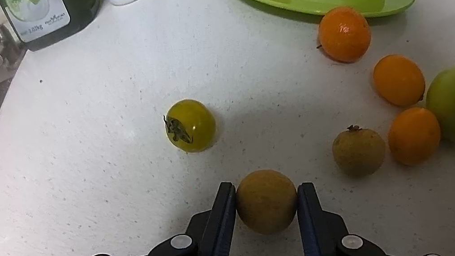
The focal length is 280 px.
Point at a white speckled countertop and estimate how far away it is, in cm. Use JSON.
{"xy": [90, 175], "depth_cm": 14.7}
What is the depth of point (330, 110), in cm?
17.6
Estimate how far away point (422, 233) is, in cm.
12.4
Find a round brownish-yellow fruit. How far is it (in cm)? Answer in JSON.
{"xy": [266, 206], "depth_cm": 10.9}
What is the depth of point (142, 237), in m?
0.126
